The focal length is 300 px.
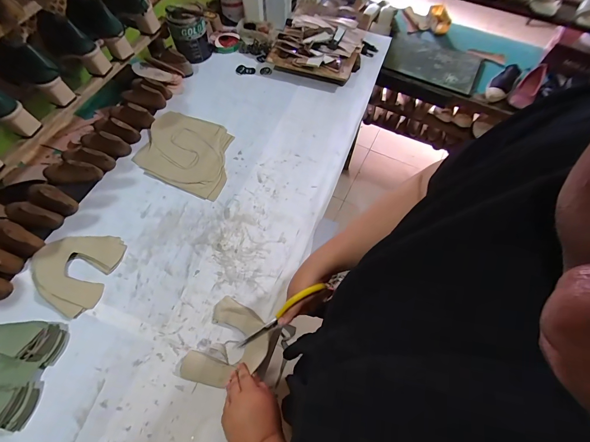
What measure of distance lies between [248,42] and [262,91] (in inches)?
8.48

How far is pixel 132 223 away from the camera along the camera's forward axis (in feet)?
2.314

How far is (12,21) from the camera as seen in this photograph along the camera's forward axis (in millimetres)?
558

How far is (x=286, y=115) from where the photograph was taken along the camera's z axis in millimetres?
864

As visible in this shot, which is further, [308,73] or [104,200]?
[308,73]

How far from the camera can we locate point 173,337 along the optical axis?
595 mm

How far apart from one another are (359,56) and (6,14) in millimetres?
857

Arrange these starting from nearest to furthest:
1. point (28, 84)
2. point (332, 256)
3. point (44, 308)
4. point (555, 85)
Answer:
point (332, 256) → point (44, 308) → point (28, 84) → point (555, 85)

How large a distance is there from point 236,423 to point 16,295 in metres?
0.558

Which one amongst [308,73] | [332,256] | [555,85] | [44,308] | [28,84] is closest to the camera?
[332,256]

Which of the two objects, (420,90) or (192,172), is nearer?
(192,172)

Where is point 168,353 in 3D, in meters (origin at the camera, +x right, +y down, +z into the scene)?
(-0.247, 0.258, 0.581)

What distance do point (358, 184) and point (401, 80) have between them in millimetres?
619

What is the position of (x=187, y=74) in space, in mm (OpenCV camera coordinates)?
(-334, -455, 927)

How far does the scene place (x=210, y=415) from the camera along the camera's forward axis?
0.533 m

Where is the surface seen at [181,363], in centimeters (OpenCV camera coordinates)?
(-21.8, 27.5, 57.5)

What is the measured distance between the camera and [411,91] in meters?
1.223

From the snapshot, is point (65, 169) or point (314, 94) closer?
point (65, 169)

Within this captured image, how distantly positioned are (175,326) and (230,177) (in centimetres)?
37.4

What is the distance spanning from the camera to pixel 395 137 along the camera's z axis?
1791mm

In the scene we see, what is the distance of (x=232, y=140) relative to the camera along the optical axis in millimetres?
826

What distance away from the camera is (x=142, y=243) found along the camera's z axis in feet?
2.250

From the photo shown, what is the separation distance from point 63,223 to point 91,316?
0.811 feet
